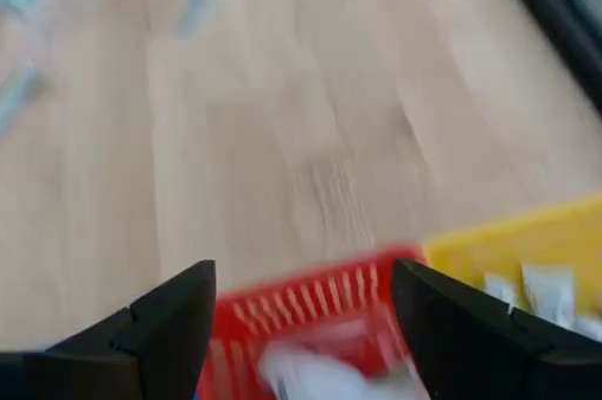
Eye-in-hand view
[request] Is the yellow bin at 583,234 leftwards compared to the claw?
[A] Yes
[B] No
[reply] B
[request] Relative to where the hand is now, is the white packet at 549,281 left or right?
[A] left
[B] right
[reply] B
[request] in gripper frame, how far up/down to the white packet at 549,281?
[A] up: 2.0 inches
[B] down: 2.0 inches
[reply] B
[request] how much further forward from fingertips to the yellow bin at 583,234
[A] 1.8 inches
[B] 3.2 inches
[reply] B
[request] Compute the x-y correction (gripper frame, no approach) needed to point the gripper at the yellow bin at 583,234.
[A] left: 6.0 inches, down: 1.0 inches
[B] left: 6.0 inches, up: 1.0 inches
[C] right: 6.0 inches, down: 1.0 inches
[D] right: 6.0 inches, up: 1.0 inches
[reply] C
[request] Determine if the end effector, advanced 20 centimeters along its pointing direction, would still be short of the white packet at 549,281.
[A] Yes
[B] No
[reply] B
